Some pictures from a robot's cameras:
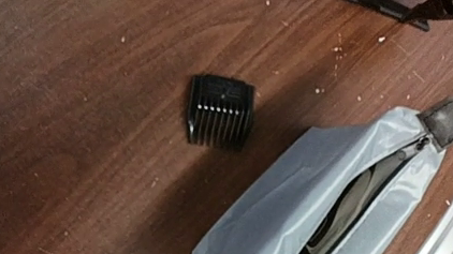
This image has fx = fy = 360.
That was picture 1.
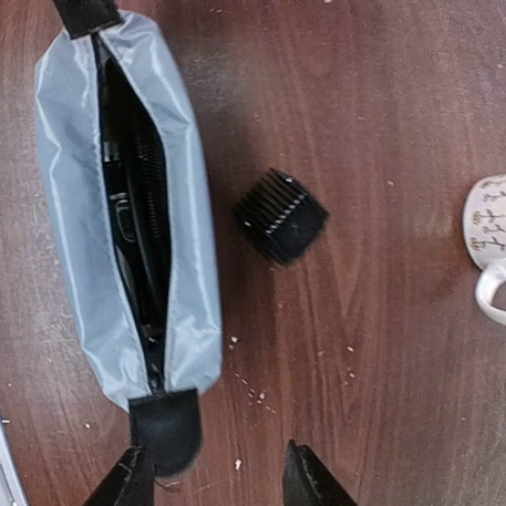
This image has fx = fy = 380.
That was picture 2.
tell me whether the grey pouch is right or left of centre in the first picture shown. Right.
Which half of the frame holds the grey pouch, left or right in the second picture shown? Left.
